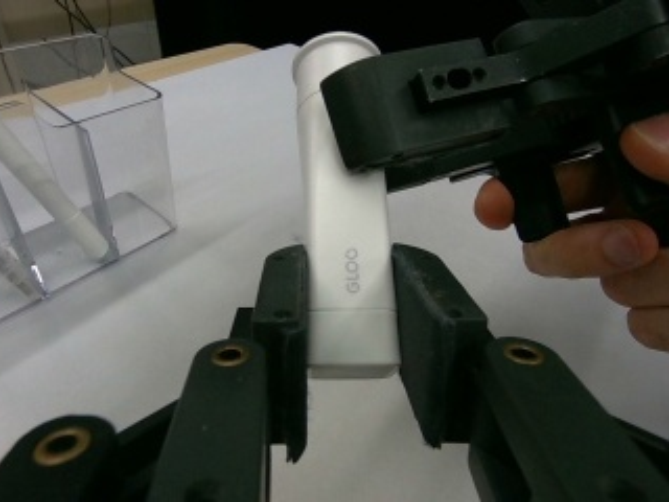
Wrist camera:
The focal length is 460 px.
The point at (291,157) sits 35.9 centimeters from the camera.
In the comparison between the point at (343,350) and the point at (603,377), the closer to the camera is the point at (343,350).
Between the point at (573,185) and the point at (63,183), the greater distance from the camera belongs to the point at (63,183).
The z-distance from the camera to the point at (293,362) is 7.1 centimeters.
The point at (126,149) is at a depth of 21.9 centimeters.
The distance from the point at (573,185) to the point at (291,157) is 23.7 centimeters.
